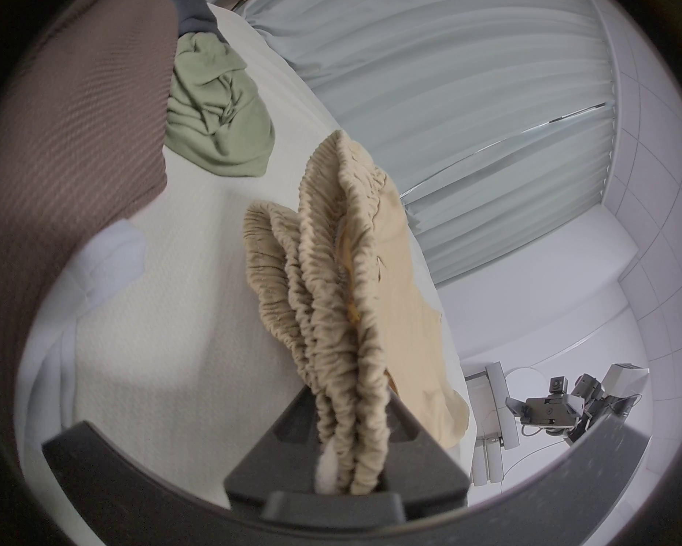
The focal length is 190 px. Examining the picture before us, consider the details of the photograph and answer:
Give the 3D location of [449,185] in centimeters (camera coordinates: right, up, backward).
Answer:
(76.7, 61.6, -115.3)

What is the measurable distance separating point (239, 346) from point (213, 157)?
101 millimetres

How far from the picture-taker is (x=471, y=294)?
1839mm

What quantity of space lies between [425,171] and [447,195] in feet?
0.89

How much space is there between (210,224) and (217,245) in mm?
12

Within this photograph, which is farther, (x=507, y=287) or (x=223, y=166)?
(x=507, y=287)

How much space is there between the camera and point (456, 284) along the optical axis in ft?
6.44

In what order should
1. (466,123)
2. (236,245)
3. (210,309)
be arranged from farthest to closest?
(466,123), (236,245), (210,309)

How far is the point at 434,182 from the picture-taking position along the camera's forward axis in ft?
3.74

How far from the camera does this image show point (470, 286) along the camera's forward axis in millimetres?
1869

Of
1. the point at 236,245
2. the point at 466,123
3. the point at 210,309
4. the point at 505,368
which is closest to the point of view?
the point at 210,309

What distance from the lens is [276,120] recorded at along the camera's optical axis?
189 millimetres

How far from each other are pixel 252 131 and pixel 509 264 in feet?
8.12

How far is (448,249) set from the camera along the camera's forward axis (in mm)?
1636

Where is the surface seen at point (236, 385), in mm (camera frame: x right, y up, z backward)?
(-43, -46, -64)

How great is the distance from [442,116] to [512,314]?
1.99m

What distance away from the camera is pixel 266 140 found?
11.1cm

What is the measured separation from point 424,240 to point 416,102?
1.10m

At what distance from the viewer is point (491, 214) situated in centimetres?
131.1

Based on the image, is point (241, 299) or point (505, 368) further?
point (505, 368)

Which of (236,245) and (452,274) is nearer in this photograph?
(236,245)

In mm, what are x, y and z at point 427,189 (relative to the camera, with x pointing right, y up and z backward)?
(607, 585, -1192)

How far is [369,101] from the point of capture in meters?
0.76
